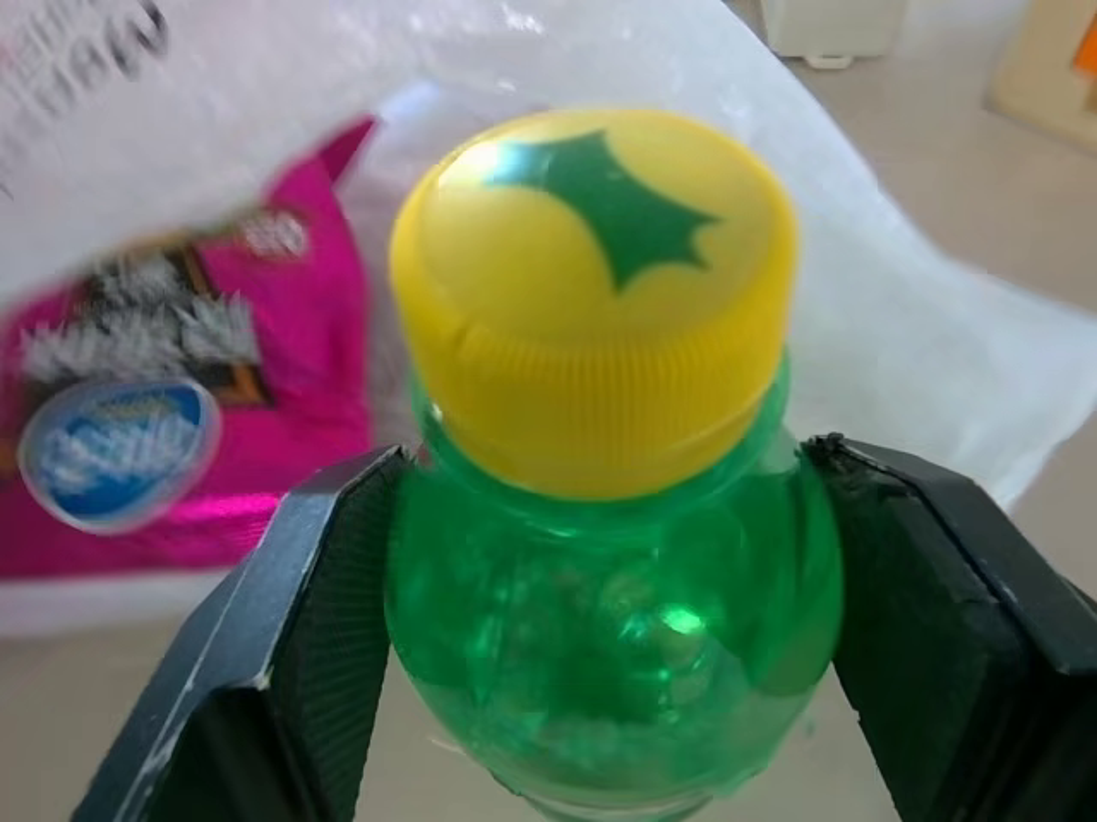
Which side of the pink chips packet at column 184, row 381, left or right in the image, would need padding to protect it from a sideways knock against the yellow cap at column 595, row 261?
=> right
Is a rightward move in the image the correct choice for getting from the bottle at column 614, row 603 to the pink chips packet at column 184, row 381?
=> no
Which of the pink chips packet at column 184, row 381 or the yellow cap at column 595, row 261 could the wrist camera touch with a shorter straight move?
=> the yellow cap
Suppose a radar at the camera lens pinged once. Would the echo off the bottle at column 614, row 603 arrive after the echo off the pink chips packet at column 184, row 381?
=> no
